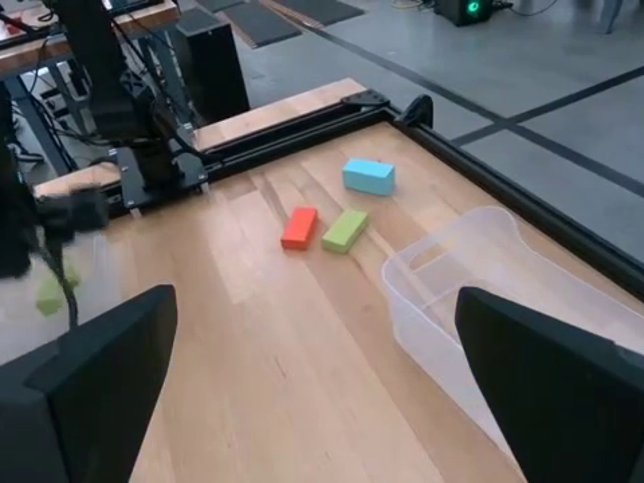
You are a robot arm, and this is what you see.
(1) Relative to the hand, does the small lime green rectangular block located at [345, 230] fall on the left or right?
Solution: right
(2) What is the depth gap between the gripper fingertips and the red block located at [303, 219], along the approach direction only (centimetres)? Roughly is fine.
Solution: 40
(3) Still short of the small lime green rectangular block located at [345, 230] after the jaws advance 50 centimeters straight ahead?
Solution: no
